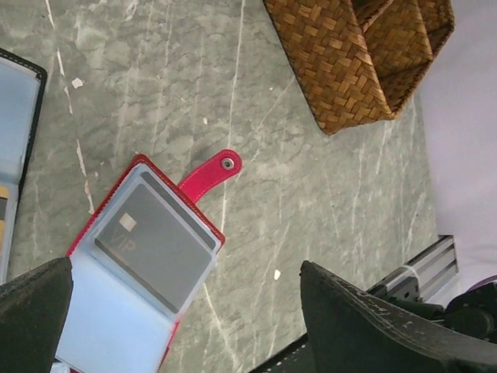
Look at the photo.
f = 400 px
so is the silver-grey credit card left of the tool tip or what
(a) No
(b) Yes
b
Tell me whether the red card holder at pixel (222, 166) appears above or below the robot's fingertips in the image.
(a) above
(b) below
a
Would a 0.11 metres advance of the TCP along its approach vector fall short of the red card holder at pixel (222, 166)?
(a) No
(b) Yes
b
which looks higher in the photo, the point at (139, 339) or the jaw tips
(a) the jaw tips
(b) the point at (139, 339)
a
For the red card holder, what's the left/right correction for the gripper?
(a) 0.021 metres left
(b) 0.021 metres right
b
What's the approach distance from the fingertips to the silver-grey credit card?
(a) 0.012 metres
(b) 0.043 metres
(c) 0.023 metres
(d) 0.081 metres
d
